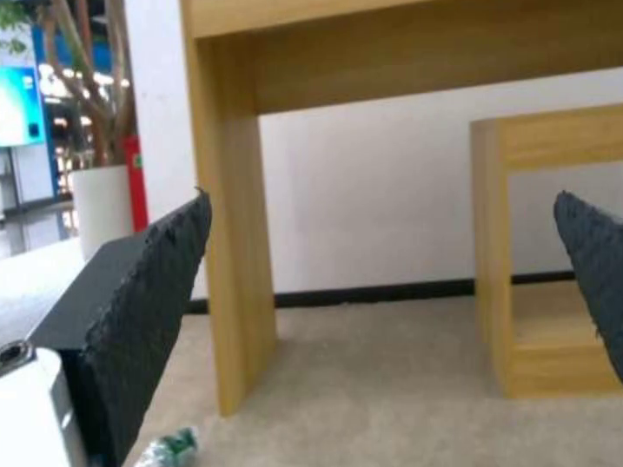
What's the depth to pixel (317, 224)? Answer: ~1.56 m
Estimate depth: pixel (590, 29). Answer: ~1.02 m
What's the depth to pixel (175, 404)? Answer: ~1.11 m
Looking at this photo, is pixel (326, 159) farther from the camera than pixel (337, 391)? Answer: Yes
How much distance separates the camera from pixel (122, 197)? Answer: ~1.90 m
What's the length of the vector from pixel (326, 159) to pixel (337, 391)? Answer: ~0.69 m
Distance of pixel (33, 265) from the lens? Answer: ~3.13 m
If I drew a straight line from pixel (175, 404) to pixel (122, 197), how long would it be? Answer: ~1.02 m
